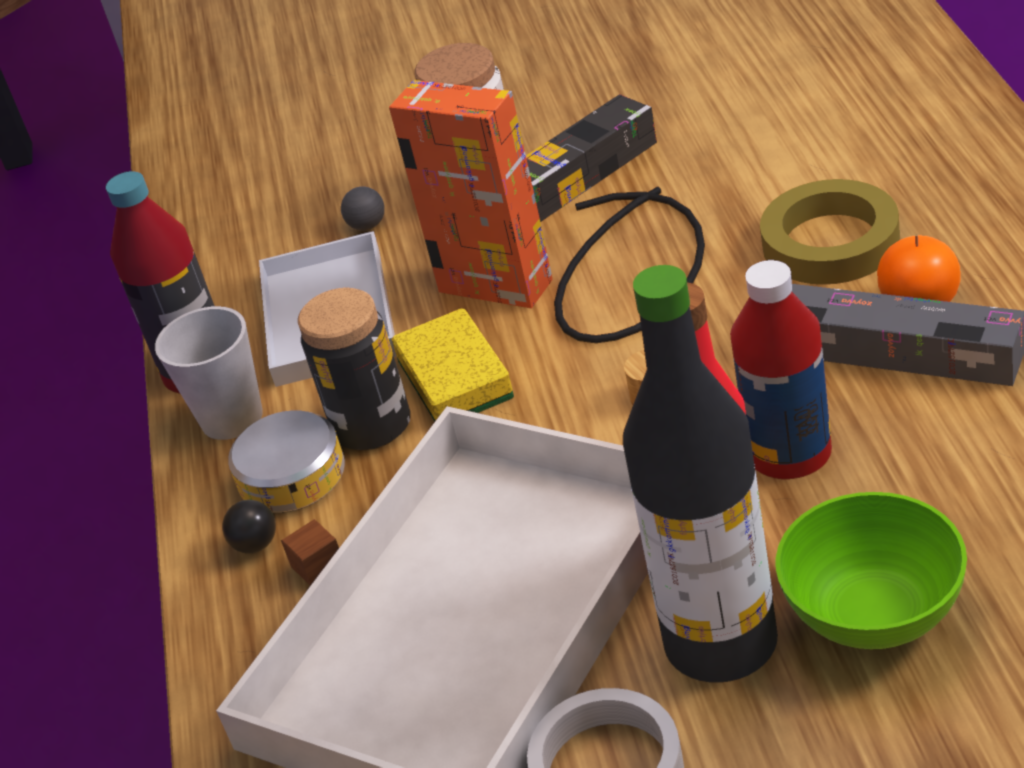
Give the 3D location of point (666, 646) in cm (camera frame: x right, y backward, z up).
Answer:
(10.1, -117.2, -17.2)

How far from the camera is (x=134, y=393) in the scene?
279.9cm

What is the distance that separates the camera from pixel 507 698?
1.18 meters

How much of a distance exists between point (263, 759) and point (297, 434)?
28.4 cm

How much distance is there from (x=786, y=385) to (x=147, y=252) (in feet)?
1.70

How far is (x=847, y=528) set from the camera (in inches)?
47.37

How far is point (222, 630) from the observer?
1.28 m

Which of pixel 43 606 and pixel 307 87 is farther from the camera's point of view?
pixel 43 606

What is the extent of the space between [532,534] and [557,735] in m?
0.19

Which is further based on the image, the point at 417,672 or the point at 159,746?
the point at 159,746

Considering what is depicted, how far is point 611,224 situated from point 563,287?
0.304ft

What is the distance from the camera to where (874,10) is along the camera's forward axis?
1.75 meters

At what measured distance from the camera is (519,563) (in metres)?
1.27

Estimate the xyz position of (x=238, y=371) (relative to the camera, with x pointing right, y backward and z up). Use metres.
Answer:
(-0.214, -1.402, 0.010)

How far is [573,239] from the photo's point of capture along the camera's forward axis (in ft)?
5.12

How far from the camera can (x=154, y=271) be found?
1415 mm

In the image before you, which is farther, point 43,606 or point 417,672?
point 43,606

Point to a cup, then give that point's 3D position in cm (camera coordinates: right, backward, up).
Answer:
[218,379], at (-22.8, -139.3, 0.4)
